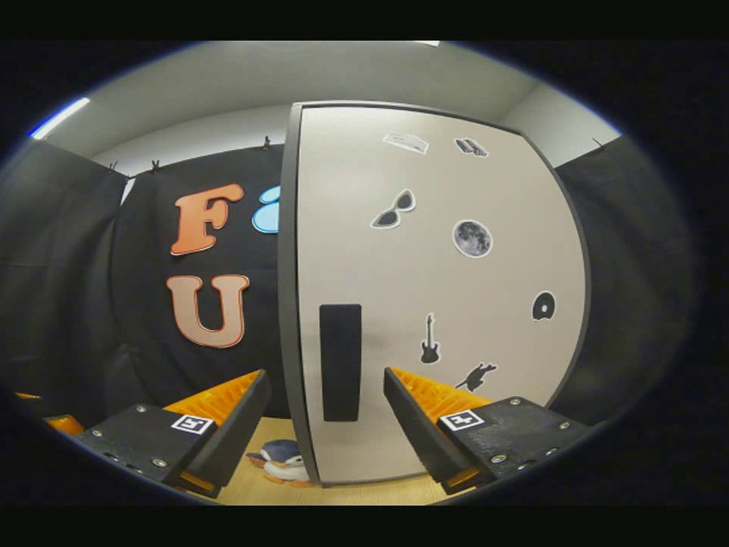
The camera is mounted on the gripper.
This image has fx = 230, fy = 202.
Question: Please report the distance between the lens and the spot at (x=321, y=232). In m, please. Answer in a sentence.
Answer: From where the picture was taken, the spot at (x=321, y=232) is about 0.201 m away.

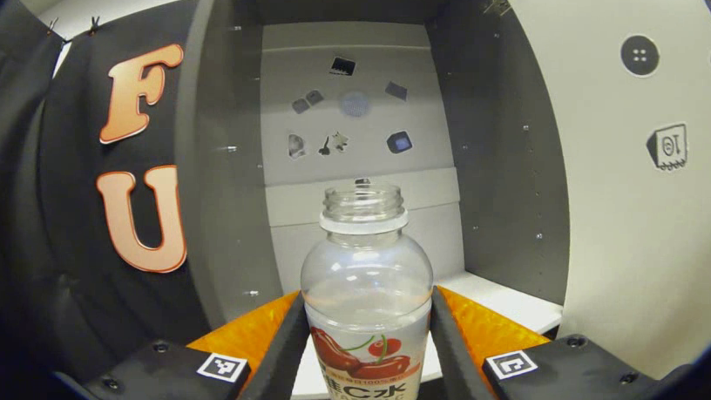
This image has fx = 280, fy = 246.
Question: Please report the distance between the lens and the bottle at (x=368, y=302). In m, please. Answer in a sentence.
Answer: From where the picture was taken, the bottle at (x=368, y=302) is about 0.107 m away.

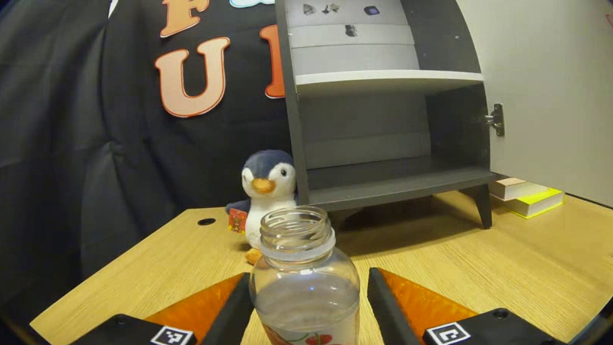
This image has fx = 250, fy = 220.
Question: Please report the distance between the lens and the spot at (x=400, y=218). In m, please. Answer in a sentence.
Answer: From where the picture was taken, the spot at (x=400, y=218) is about 0.553 m away.

